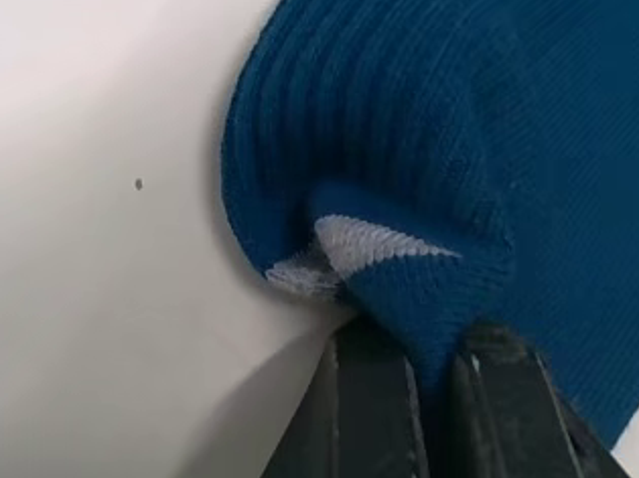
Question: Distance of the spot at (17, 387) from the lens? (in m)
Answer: 0.085 m

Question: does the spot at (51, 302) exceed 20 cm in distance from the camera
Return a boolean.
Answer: false

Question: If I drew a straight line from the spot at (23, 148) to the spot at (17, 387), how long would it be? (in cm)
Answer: 2.9 cm

